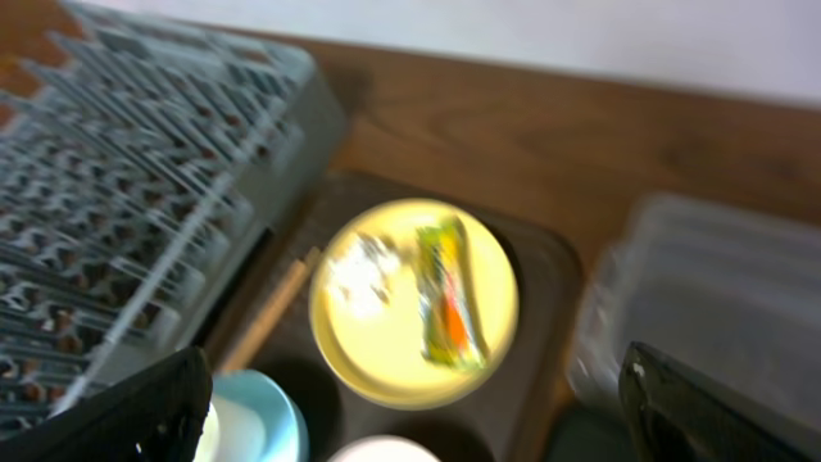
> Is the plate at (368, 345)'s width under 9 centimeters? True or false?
False.
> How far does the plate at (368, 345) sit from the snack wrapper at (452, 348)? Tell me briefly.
The distance is about 7.7 centimeters.
